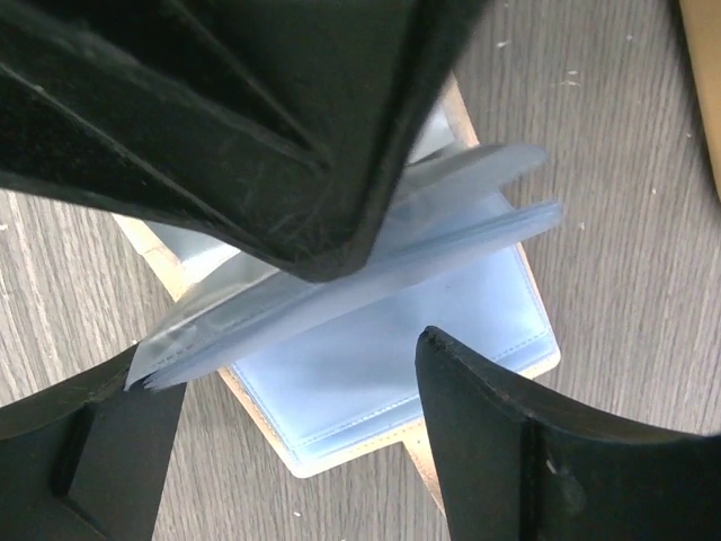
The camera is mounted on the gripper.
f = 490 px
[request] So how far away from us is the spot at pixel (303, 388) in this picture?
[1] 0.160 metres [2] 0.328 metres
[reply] 1
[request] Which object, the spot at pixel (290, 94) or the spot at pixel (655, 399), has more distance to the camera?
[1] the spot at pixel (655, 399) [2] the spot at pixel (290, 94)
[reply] 1
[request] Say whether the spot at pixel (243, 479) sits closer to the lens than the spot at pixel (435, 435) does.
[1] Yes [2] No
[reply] 2
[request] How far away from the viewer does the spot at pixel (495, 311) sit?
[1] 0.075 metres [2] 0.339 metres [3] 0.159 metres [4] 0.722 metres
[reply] 3
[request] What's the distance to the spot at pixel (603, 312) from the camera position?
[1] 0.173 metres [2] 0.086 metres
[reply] 1
